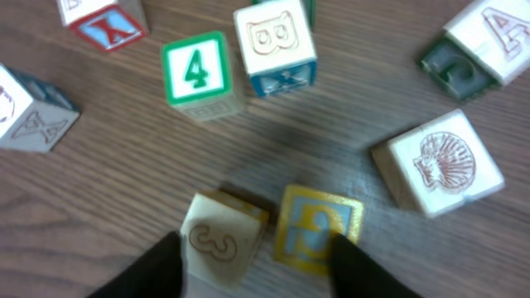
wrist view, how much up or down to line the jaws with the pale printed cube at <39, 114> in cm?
3.0 cm up

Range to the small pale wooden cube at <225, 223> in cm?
10.5 cm

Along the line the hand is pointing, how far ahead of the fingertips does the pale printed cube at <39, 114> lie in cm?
5.8 cm

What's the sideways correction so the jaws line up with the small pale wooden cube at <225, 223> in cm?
1.4 cm left

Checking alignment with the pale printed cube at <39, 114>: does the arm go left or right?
left

